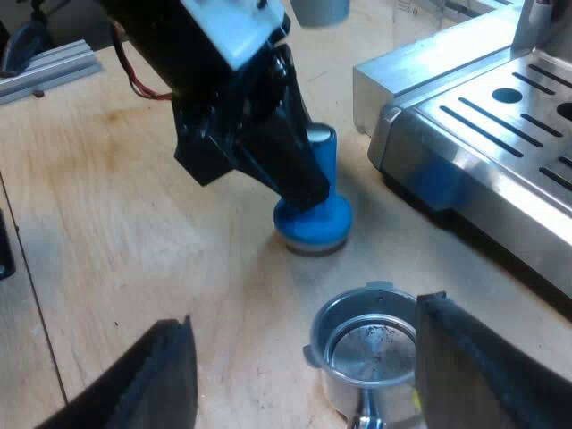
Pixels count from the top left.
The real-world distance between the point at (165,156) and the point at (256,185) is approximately 0.088 m.
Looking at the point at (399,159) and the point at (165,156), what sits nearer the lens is the point at (399,159).
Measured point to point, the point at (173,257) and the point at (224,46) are 0.153 m apart.
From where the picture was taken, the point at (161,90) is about 0.513 m away.
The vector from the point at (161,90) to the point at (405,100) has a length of 0.252 m.
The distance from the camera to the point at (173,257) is 0.356 m.
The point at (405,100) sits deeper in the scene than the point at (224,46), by 0.110 m.
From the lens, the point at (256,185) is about 0.400 m away.
